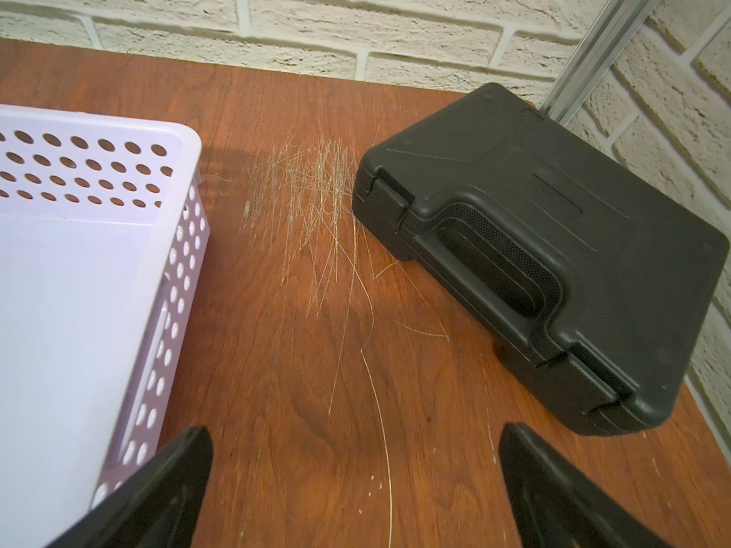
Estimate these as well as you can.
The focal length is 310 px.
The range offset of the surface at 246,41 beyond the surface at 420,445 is 6.9 in.
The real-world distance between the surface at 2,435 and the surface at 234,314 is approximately 4.8 in.
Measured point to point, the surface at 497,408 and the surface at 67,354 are 10.4 in apart.
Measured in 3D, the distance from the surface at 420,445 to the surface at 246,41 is 17.2 in.
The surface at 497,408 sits 8.1 in from the camera.
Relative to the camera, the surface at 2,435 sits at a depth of 6.0 in.
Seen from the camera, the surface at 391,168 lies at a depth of 8.3 in.
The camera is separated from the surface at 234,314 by 8.0 in.
